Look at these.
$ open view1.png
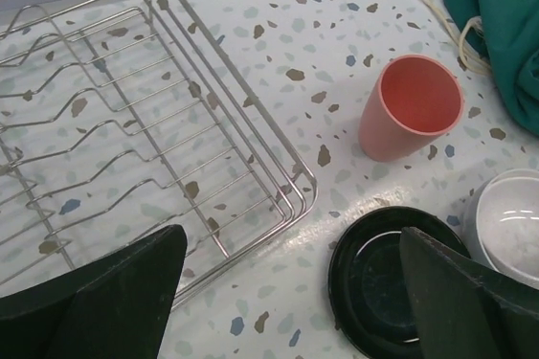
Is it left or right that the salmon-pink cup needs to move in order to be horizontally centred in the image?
left
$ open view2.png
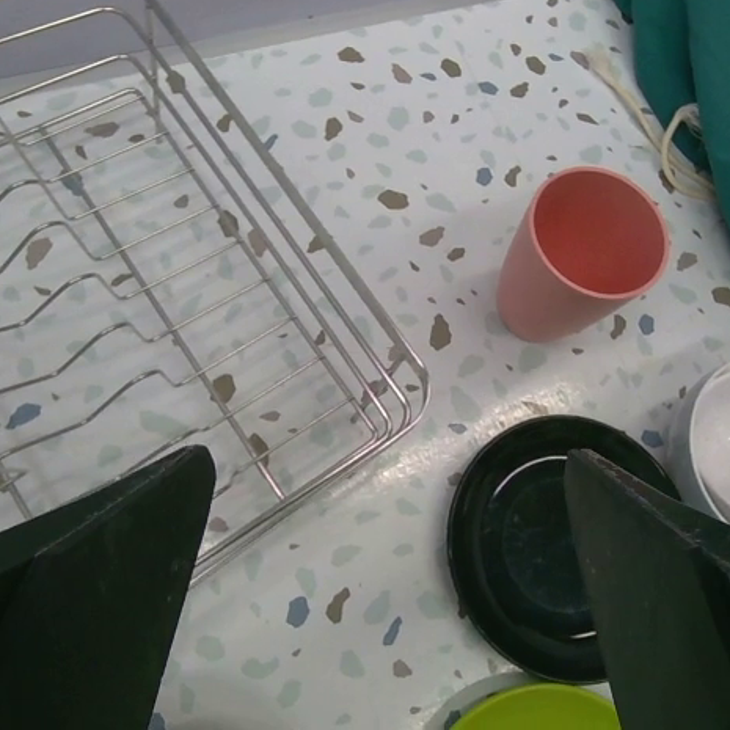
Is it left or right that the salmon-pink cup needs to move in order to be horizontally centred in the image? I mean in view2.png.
left
